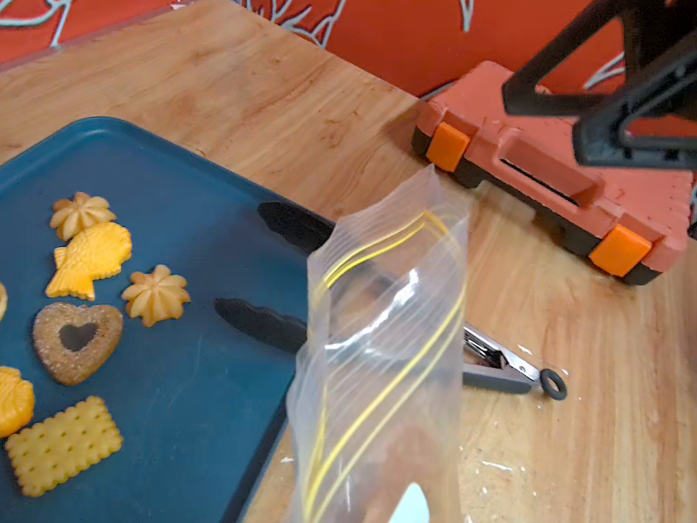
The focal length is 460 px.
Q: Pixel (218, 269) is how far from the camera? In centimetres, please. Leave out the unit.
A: 33.1
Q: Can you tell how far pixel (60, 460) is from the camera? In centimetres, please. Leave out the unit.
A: 21.1
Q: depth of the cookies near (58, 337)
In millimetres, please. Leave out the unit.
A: 248
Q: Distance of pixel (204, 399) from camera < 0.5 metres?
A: Yes.
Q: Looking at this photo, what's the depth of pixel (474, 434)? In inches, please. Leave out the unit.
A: 12.2
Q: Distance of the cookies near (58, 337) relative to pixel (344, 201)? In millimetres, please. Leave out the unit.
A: 265
